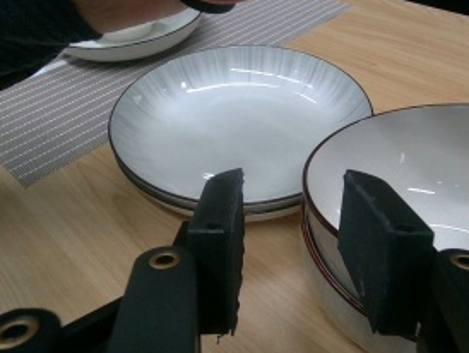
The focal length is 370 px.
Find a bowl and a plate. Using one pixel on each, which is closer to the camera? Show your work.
Bowl: at (237, 107), depth ≈ 30.7 cm
Plate: at (98, 50), depth ≈ 35.2 cm
Depths: 30.7 < 35.2
Closer: bowl
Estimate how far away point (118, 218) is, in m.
0.242
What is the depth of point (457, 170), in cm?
17.4
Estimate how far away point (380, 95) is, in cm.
34.1
